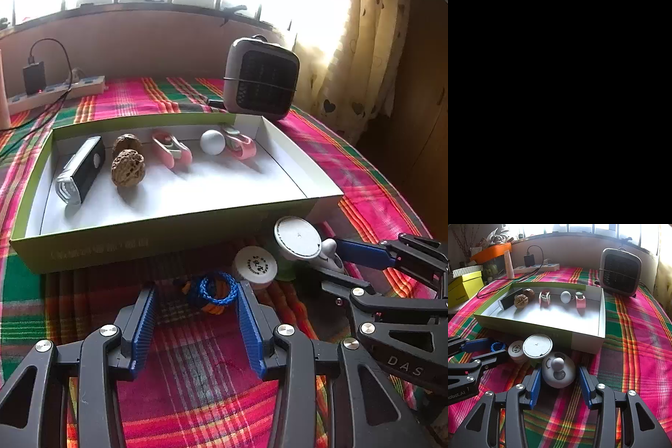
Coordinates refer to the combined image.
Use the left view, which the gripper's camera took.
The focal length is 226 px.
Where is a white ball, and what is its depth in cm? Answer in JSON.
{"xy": [212, 142], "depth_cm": 21.5}
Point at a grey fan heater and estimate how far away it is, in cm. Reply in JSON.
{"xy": [260, 78], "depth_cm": 27.4}
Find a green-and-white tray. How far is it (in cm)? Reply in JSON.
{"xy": [159, 233], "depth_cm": 12.4}
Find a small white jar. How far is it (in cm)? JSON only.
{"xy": [254, 268], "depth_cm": 12.6}
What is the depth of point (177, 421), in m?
0.08
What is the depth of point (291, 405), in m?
0.04
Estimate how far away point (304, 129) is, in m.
0.35
